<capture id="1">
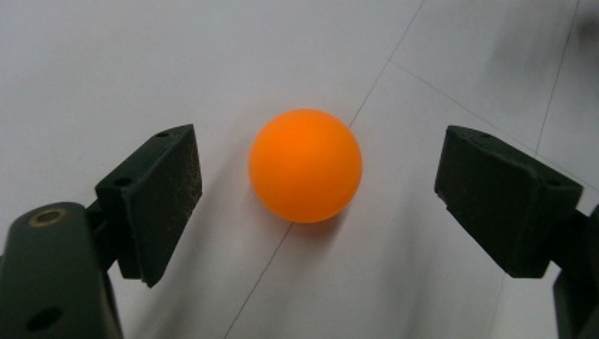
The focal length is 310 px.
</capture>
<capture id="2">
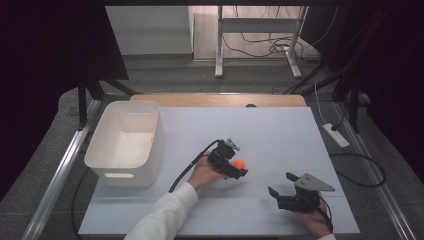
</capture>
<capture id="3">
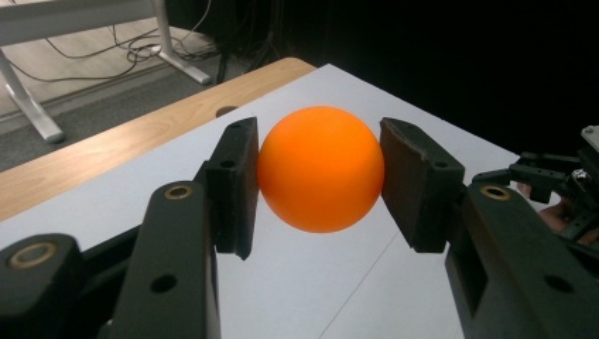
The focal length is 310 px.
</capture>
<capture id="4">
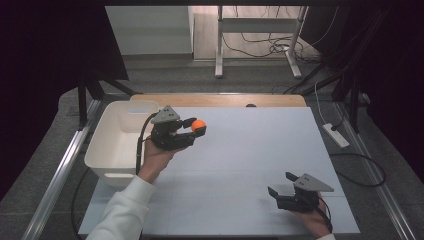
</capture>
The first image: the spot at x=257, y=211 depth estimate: 12.2 cm
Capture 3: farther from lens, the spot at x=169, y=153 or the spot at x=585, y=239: the spot at x=169, y=153
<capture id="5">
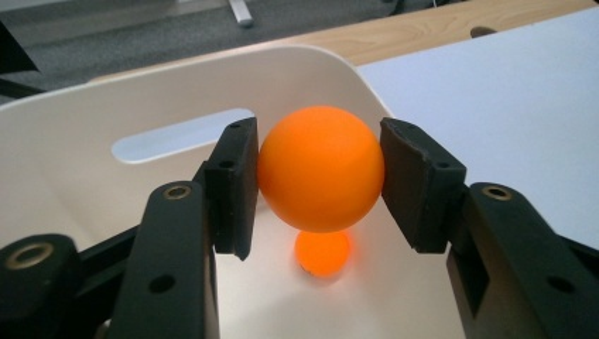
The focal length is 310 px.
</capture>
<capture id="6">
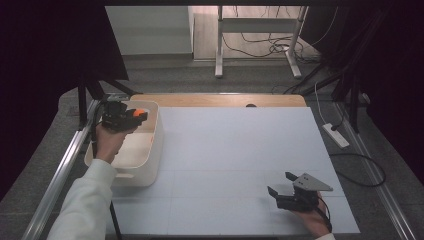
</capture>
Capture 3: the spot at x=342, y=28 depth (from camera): 140.9 cm
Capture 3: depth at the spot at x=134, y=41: 207.4 cm
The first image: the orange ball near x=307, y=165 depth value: 9.2 cm
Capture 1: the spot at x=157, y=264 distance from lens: 7.6 cm
